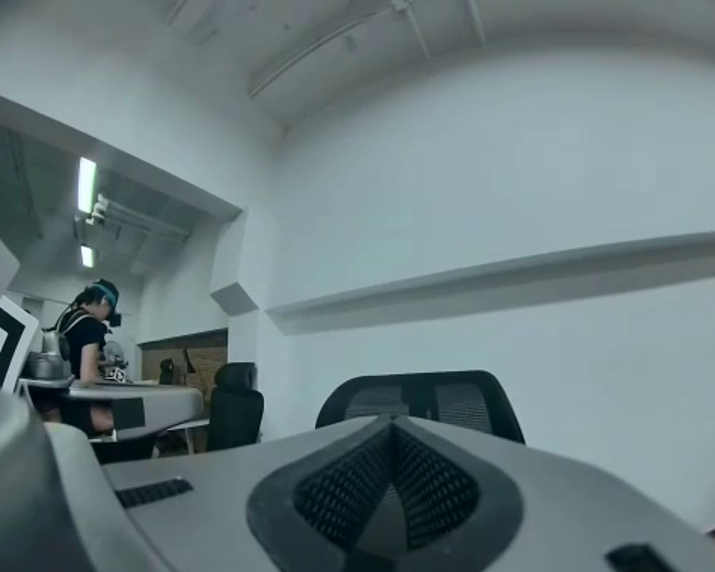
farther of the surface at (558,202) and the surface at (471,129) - The surface at (471,129)
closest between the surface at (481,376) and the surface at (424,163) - The surface at (481,376)
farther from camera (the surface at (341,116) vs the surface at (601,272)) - The surface at (341,116)
